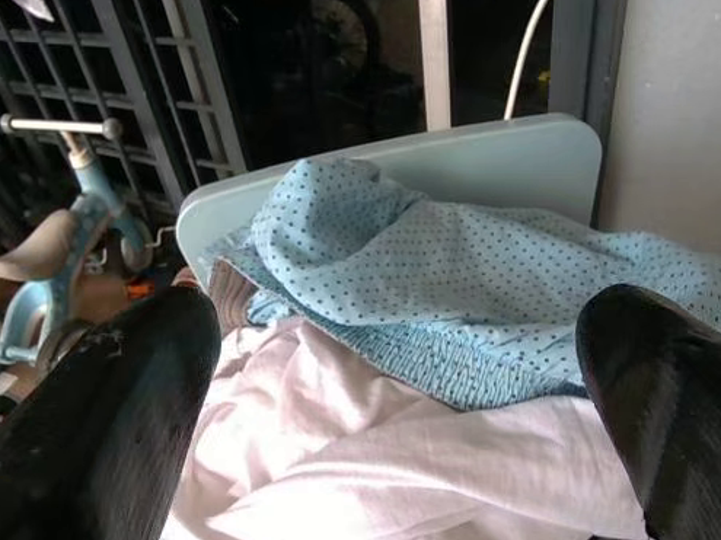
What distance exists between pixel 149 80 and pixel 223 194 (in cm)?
84.0

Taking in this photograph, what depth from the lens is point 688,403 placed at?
6.9cm

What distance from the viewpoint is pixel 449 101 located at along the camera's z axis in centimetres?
104.1

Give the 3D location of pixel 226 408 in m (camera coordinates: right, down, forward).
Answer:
(-0.064, 0.066, 0.284)

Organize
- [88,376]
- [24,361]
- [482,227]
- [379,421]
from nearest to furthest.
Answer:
[88,376]
[379,421]
[482,227]
[24,361]

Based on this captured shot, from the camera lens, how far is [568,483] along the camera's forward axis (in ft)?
0.740

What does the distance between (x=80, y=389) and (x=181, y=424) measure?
0.024 m

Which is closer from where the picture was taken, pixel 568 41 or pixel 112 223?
pixel 568 41

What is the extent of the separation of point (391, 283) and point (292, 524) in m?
0.125

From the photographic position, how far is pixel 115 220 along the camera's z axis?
1.330 metres

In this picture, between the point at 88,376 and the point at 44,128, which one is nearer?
the point at 88,376

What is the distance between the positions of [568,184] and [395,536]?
38.5 cm

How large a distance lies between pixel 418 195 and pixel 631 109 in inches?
20.81

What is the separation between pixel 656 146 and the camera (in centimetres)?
80.5

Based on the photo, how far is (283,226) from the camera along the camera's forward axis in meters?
0.313

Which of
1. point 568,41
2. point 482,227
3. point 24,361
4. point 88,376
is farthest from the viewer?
point 24,361

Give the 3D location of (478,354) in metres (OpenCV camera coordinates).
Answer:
(0.056, 0.040, 0.279)

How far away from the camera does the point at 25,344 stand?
3.882ft

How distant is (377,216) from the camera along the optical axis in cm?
36.5

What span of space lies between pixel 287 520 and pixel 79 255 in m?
1.156

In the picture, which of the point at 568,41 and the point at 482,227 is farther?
the point at 568,41

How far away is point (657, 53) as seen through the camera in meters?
0.735

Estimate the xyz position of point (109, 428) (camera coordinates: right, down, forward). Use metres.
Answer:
(-0.026, 0.017, 0.062)
